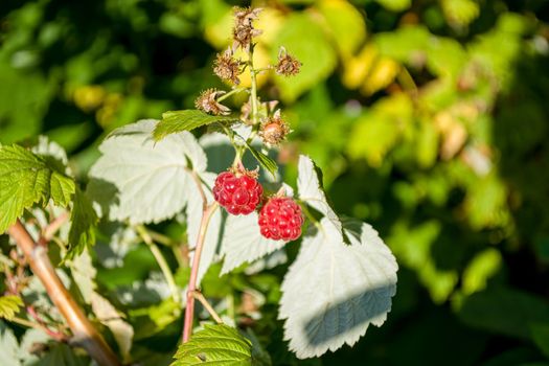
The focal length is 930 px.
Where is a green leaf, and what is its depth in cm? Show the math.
Pixel: (337, 289)
Edges: (296, 355), (374, 230)
Span in the image = √((374 - 296)² + (355 - 230)²) = 147 px
Physical span ≈ 5.4 cm
Distance from the camera = focal length × physical span / span in the image = 930 × 5.4 / 147 = 34.2 cm
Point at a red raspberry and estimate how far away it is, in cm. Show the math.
Pixel: (237, 192)
Edges: (214, 184), (260, 200)
Span in the image = √((260 - 214)² + (200 - 184)²) = 49 px
Physical span ≈ 1.6 cm
Distance from the camera = focal length × physical span / span in the image = 930 × 1.6 / 49 = 30.4 cm
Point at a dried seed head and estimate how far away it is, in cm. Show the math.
Pixel: (245, 26)
Edges: (242, 47), (248, 7)
Span in the image = √((248 - 242)² + (47 - 7)²) = 40 px
Physical span ≈ 1.4 cm
Distance from the camera = focal length × physical span / span in the image = 930 × 1.4 / 40 = 32.5 cm
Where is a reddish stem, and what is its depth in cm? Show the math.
Pixel: (196, 271)
Edges: (183, 342), (207, 206)
Span in the image = √((207 - 183)² + (342 - 206)²) = 138 px
Physical span ≈ 4.9 cm
Distance from the camera = focal length × physical span / span in the image = 930 × 4.9 / 138 = 33.0 cm
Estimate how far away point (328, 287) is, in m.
0.344
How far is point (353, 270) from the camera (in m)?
0.343
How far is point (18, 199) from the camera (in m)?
0.320
